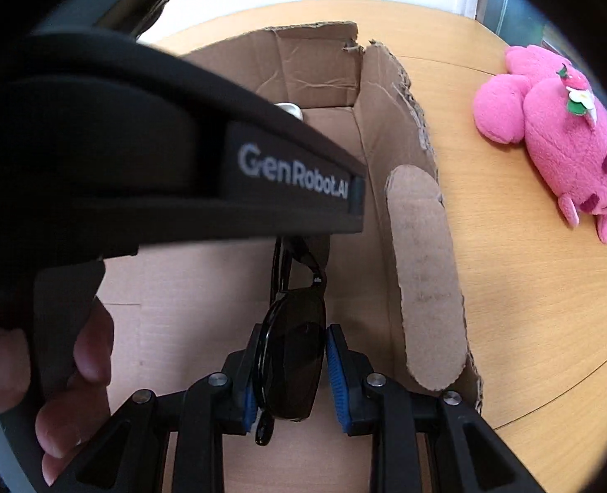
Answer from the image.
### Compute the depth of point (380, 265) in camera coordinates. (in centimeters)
15.0 centimeters

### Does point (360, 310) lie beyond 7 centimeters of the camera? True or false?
True

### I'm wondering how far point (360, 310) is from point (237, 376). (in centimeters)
8.5 centimeters

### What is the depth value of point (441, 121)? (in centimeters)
19.7 centimeters

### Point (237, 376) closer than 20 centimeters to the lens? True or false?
True

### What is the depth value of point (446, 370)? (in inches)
2.5 inches

